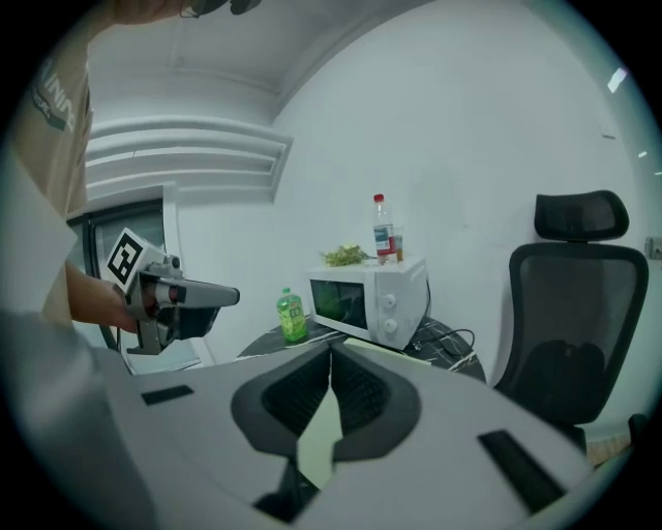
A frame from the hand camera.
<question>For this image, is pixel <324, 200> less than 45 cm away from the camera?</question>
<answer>No</answer>
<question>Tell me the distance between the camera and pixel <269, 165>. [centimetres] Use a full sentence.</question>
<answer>Relative to the camera, pixel <269, 165> sits at a depth of 150.8 cm.</answer>
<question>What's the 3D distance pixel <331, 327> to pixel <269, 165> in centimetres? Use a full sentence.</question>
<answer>A straight line from pixel <331, 327> to pixel <269, 165> would be 178.7 cm long.</answer>
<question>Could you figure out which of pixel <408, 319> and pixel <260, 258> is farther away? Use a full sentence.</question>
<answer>Comparing how far pixel <408, 319> and pixel <260, 258> are from the camera, the farther is pixel <260, 258>.</answer>
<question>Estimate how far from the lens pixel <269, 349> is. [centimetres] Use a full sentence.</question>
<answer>The camera depth at pixel <269, 349> is 54.1 cm.</answer>
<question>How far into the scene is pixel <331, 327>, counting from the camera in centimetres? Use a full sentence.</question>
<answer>The distance from the camera to pixel <331, 327> is 62.2 cm.</answer>
